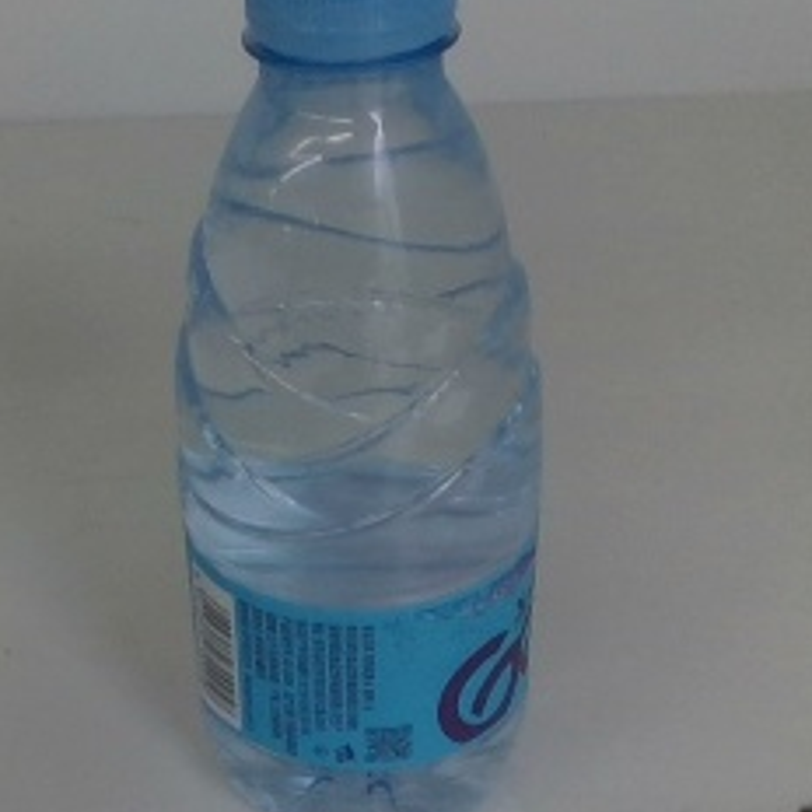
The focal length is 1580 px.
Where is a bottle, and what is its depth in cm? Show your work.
Position in the image: (362, 397)
Endpoints: (176, 383), (532, 367)
Apparent size = sqrt((532 - 176)^2 + (383 - 367)^2) = 356 px
True size ≈ 6.0 cm
Depth = focal length * true size / apparent size = 1580 * 6.0 / 356 = 26.6 cm
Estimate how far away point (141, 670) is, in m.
0.348
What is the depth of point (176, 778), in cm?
32.1
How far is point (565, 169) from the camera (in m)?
0.553
